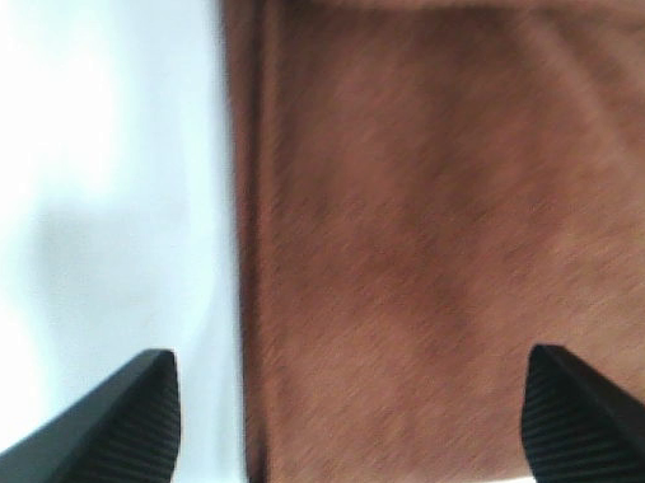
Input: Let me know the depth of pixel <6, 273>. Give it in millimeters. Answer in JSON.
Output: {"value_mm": 163}
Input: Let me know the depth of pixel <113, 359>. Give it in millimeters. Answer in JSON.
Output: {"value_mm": 175}
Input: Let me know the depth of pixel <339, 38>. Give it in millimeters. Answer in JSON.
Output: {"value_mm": 173}
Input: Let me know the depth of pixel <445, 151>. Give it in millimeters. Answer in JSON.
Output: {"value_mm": 189}
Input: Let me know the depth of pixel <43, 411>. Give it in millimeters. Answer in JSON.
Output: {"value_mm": 173}
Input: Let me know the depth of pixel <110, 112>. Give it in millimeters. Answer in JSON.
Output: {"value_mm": 162}
